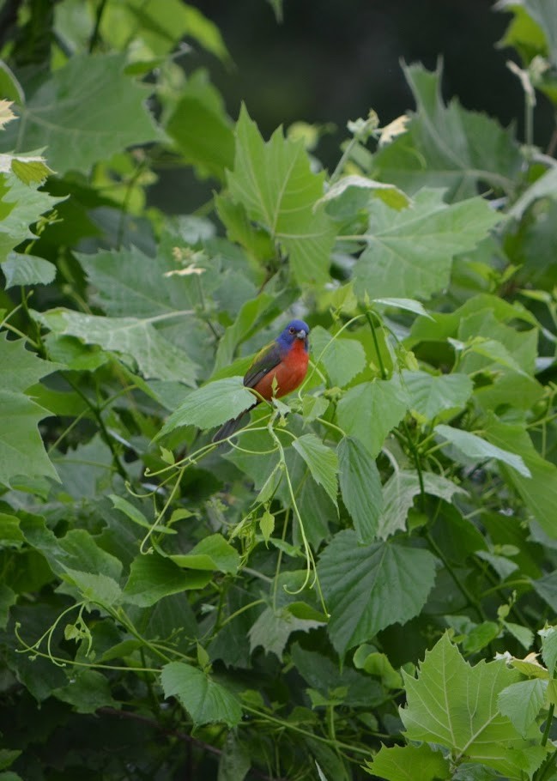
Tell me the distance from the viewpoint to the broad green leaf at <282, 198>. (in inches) 55.6 inches from the camera.
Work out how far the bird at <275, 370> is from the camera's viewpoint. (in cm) About 128.2 centimeters.
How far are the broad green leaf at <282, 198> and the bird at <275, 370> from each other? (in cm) roughly 19.4 centimeters
